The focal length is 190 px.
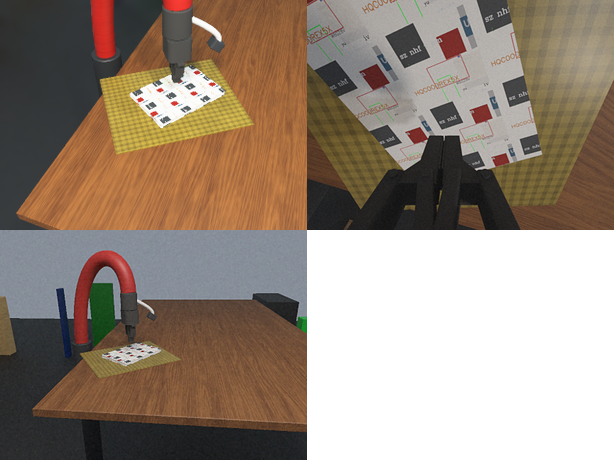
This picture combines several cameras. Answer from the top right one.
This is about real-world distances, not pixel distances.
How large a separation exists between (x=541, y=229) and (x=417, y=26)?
366 millimetres

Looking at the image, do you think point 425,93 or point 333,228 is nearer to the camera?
point 425,93

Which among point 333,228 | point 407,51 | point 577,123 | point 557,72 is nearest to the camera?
point 407,51

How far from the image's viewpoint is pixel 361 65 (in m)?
0.139

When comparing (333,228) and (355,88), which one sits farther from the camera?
(333,228)

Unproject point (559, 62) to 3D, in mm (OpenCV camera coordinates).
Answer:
(80, -42, 152)

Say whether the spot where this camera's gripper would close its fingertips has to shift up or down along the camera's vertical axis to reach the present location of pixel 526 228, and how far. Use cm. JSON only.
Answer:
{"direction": "down", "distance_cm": 17.3}

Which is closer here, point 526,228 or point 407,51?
point 407,51

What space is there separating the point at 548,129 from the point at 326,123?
22.1cm

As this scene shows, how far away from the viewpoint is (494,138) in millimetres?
183

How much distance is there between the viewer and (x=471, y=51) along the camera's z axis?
0.134 metres

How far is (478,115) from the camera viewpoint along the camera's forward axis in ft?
0.547

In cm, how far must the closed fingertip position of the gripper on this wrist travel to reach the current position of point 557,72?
11.3

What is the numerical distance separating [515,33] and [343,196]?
2.235m

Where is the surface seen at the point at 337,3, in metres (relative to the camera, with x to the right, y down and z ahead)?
(-0.076, -0.069, 0.116)

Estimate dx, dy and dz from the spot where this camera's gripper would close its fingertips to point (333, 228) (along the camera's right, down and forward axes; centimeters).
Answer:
(-146.5, 129.3, 207.6)

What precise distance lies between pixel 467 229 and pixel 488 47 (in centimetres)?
256.6

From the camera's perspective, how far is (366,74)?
0.143 m

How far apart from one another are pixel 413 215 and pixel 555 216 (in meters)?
2.088

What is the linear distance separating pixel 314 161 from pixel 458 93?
19.3cm

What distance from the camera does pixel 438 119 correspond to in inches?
6.62

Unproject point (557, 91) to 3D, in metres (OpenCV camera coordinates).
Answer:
(0.085, -0.021, 0.167)

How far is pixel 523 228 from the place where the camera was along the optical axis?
322 mm

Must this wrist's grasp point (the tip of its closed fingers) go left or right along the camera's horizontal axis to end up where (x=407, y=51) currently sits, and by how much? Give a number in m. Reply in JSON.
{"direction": "left", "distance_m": 0.028}

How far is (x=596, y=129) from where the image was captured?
19.7cm

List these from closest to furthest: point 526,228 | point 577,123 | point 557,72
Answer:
point 557,72 < point 577,123 < point 526,228

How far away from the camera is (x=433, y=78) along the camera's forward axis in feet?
0.477
